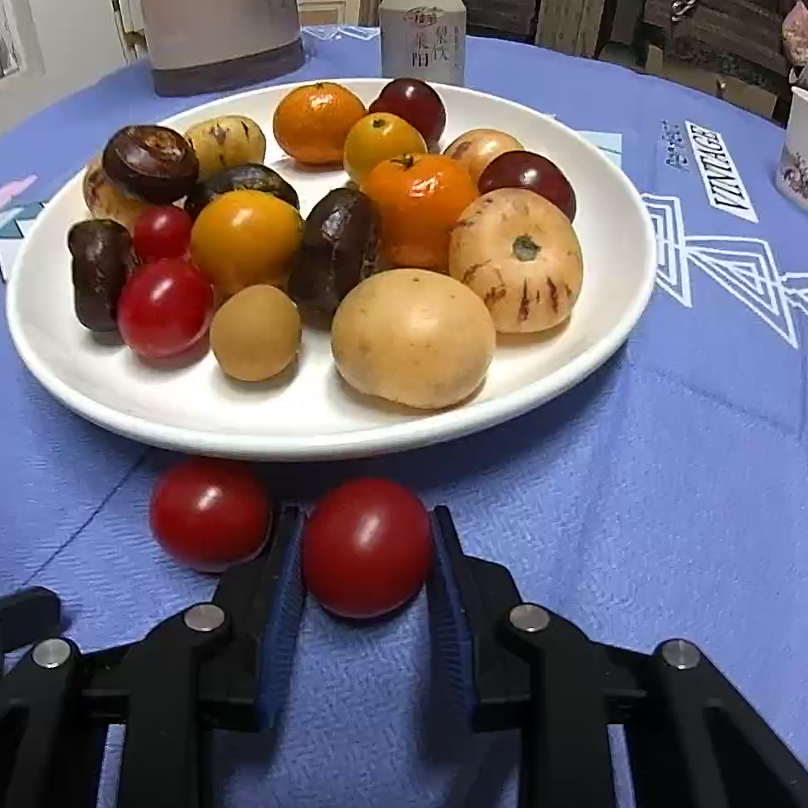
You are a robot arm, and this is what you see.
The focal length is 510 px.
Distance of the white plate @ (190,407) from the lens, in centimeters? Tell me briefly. Close to 14.8 cm.
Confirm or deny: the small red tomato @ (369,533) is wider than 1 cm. Yes.
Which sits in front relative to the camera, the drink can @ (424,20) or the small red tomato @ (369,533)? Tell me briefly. Going with the small red tomato.
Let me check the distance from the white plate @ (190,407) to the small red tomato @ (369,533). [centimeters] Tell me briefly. Looks like 7.5 cm.
